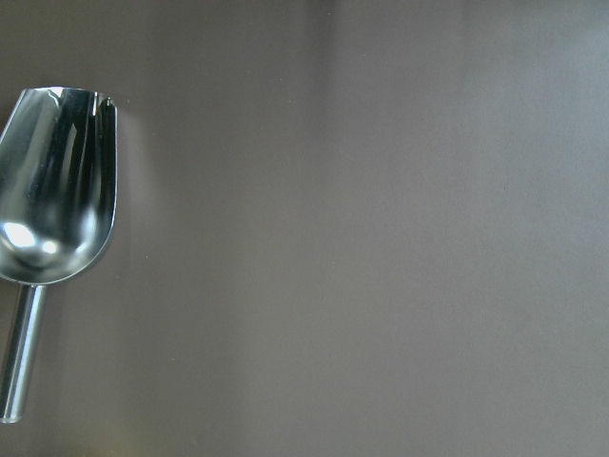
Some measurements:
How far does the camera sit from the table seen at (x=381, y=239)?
34.8 cm
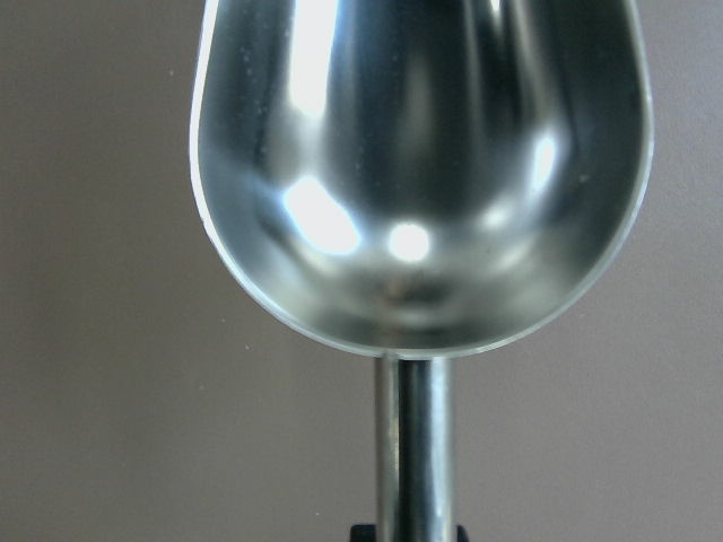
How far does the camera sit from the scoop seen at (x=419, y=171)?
14.3 cm
